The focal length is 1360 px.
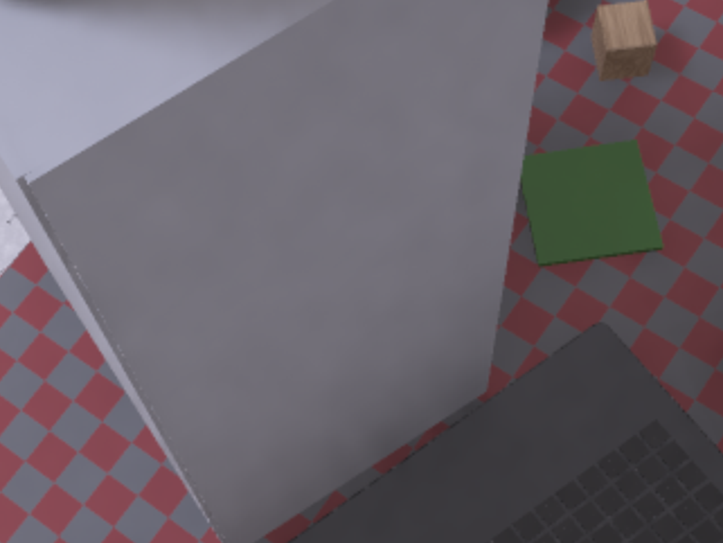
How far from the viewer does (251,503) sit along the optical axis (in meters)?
0.900

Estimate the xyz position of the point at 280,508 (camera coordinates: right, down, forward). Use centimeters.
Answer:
(-5.7, 16.7, 95.1)

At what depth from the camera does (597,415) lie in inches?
39.47

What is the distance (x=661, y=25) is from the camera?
1.150 meters

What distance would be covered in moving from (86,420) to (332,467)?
20.7cm

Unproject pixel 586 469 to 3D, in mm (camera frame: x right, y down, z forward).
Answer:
(160, 142, 986)

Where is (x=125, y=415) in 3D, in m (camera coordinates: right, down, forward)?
(-0.181, 0.110, 1.026)

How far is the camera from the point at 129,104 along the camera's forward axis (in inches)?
18.11

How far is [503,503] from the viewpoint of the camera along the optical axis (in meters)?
0.978

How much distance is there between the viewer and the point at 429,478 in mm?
987

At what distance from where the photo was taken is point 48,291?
3.512 ft

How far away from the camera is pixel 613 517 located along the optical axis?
0.972 m

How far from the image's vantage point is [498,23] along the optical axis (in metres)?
0.563
